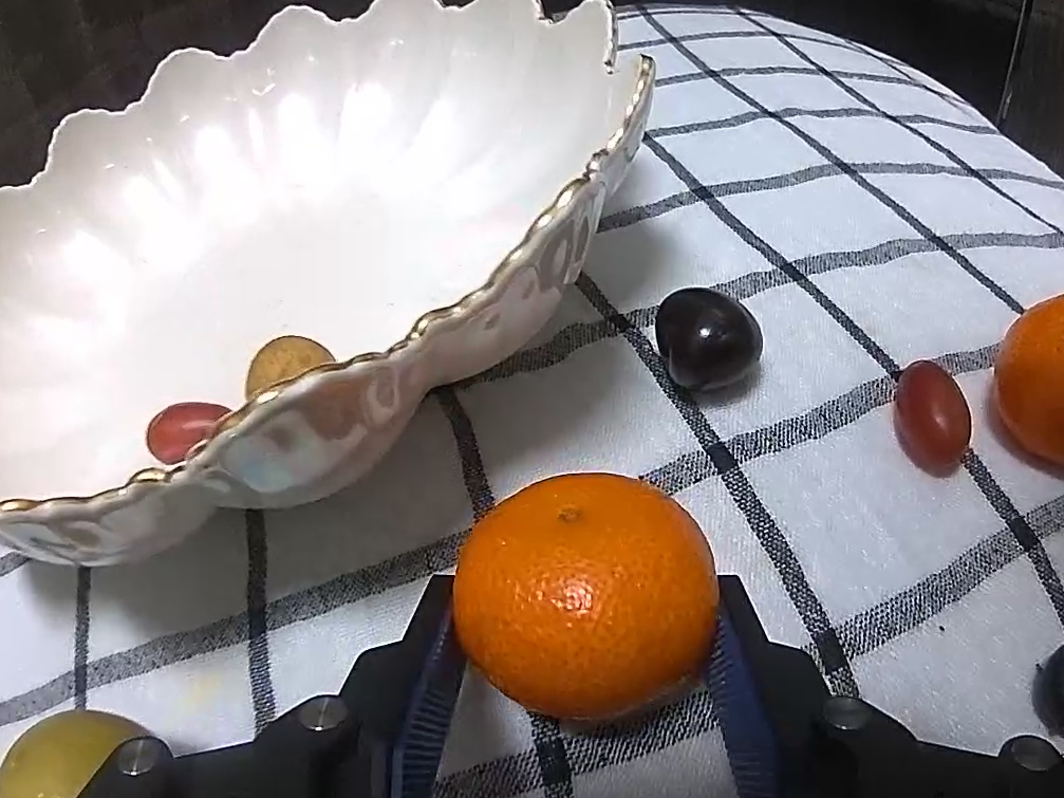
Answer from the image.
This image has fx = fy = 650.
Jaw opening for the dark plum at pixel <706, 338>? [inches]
About 1.0 in.
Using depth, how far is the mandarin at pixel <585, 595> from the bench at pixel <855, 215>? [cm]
About 18.1 cm.
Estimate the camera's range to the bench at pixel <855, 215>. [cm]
About 21.0 cm.
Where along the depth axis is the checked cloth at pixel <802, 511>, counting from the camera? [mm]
About 144 mm.
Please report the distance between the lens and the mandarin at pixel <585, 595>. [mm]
About 95 mm.
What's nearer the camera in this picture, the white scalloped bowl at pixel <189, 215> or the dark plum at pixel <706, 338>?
The dark plum.
